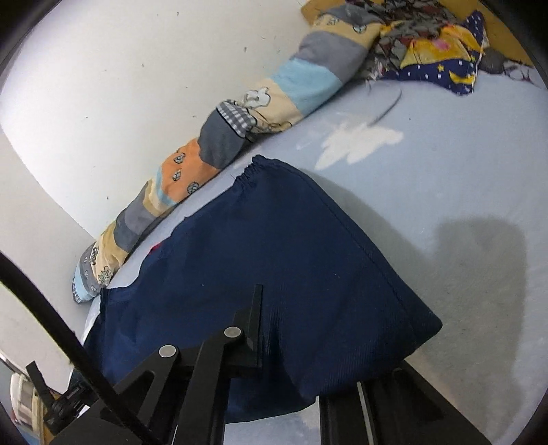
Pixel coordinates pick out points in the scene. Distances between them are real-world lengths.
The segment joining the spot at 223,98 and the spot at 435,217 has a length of 106.8 centimeters.
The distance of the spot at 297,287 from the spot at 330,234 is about 4.7 centimeters.
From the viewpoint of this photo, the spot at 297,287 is 14.2 centimeters away.
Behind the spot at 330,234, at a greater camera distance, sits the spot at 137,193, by 87.3 centimeters.
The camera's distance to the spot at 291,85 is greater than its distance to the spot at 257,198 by 17.2 centimeters.
